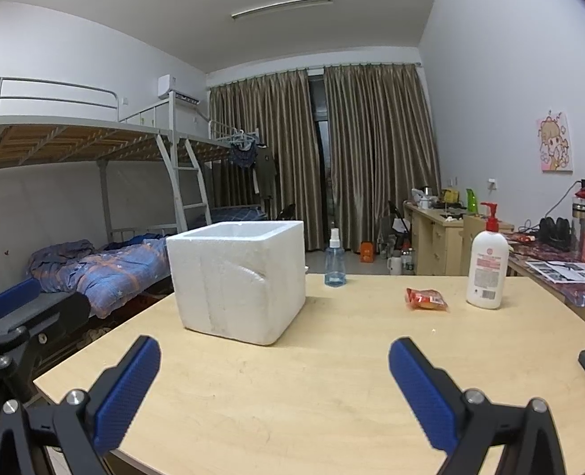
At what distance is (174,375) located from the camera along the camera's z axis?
1.000 ft

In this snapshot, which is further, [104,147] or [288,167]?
[288,167]

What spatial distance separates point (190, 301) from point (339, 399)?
0.274 metres

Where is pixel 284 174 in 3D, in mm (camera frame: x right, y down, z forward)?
(-116, -911, 3897)

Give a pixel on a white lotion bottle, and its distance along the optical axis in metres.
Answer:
(486, 268), 0.415 metres

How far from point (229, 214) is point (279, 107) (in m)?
1.739

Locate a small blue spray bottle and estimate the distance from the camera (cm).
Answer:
[334, 264], 60.5 cm

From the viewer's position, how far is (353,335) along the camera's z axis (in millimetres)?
398

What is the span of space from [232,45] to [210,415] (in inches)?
165.67

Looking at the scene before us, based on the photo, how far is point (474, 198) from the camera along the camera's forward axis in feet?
6.920

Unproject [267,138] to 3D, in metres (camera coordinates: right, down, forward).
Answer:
(-0.358, -1.469, 3.858)

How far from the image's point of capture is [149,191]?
2891 millimetres

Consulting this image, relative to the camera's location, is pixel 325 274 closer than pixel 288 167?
Yes

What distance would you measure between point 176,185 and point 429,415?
6.473 feet

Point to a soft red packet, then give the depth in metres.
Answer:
[426,299], 0.451 metres

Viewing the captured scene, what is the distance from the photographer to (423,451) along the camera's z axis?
170 mm

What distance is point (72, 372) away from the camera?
0.274 m

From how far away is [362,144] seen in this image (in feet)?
11.583

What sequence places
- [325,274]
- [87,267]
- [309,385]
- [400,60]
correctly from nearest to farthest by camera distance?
[309,385]
[325,274]
[87,267]
[400,60]

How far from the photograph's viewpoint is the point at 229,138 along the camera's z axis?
3032mm
